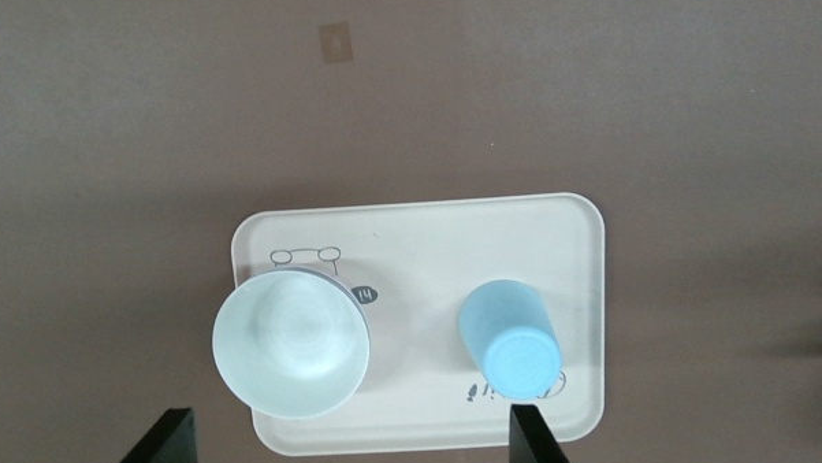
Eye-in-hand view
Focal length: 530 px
[request] If an outpainting tool extended the scene outward past the light blue cup @ column 504, row 322, away from the white cup @ column 292, row 333, which border would grow, left or right?
[reply] right
[request] Counting sideways only, which of the light blue cup @ column 504, row 322 or the white cup @ column 292, row 333 sits farther from the left side of the frame?
[reply] the light blue cup
